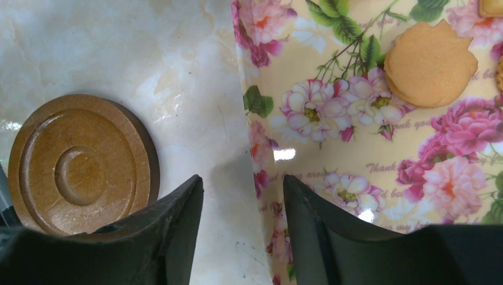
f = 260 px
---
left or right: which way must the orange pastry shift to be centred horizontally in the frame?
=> left
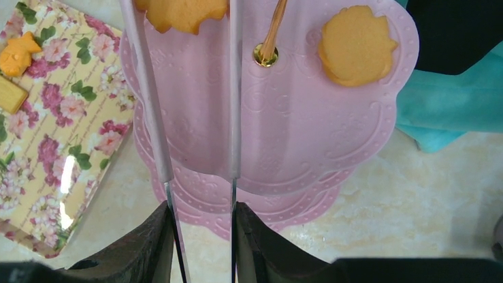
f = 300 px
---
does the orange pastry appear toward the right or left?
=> left
